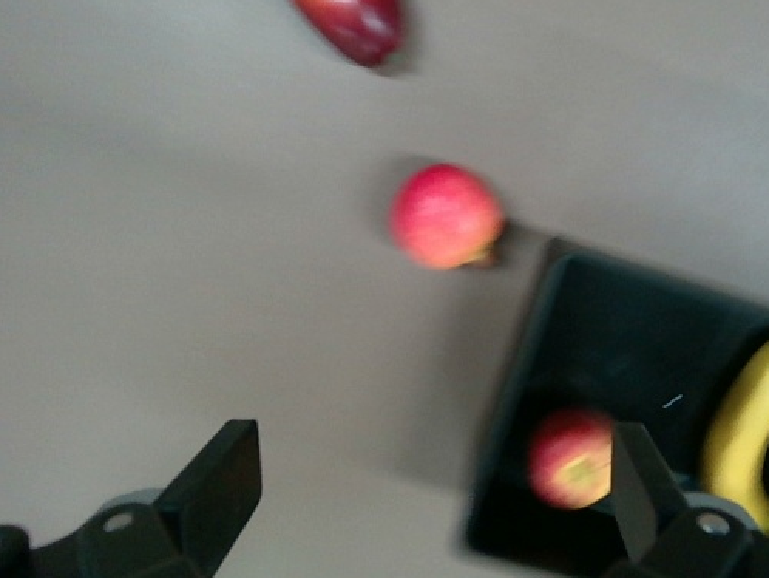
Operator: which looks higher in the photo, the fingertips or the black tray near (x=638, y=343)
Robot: the black tray near (x=638, y=343)
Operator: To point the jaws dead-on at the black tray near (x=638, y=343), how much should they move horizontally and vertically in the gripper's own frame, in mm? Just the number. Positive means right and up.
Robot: 151, -67
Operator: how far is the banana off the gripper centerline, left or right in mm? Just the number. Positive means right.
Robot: 231
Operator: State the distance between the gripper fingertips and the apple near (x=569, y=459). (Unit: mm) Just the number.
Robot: 330
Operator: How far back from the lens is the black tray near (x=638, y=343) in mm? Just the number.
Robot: 509
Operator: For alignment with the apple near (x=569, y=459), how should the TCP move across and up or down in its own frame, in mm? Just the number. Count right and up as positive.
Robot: 84, -142
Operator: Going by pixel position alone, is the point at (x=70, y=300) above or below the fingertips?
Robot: above
